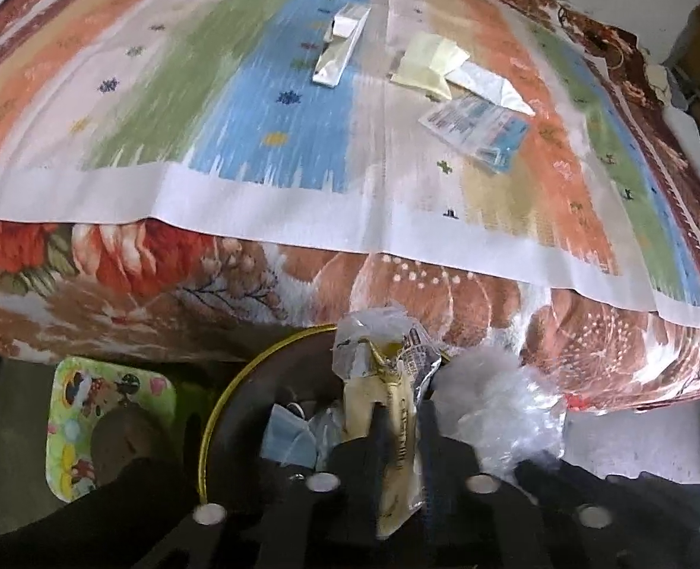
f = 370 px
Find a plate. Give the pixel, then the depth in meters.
not found
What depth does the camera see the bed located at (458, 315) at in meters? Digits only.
0.274
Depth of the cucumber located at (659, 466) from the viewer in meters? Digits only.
no cucumber in this image
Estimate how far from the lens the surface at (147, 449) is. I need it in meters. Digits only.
0.364
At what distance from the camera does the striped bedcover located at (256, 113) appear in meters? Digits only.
0.277
